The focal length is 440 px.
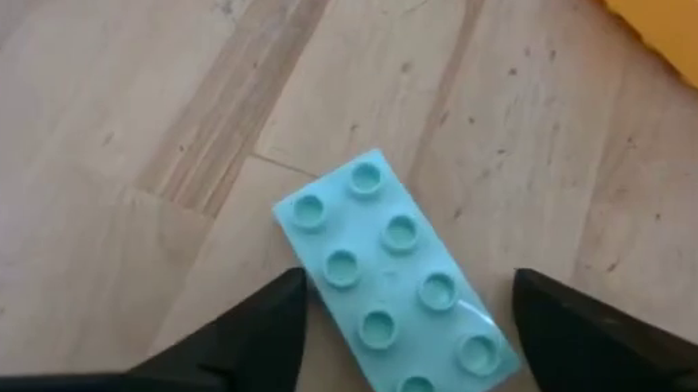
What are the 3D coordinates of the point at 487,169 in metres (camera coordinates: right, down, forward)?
(0.036, -0.007, 0.110)

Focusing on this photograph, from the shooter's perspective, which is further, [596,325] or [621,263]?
[621,263]

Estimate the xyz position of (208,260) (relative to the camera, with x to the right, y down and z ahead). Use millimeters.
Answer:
(-34, 16, 108)

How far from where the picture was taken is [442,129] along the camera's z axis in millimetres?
115

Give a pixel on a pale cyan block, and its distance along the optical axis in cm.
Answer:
[392, 291], 9.7 cm

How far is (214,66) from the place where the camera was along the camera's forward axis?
4.94 inches

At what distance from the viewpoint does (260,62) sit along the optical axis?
12.5cm

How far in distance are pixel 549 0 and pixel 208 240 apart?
0.116 m

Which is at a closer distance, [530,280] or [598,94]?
[530,280]

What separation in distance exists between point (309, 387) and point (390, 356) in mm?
21

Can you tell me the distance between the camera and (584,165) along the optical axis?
0.109 m

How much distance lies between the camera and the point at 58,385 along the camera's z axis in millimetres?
35

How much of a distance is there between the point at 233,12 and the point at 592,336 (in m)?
0.124

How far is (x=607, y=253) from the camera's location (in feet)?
0.332

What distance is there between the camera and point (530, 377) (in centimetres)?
9.5

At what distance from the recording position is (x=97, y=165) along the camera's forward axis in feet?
0.388

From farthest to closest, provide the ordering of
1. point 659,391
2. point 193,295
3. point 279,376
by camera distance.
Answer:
point 193,295
point 279,376
point 659,391

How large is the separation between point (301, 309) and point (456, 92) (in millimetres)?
70
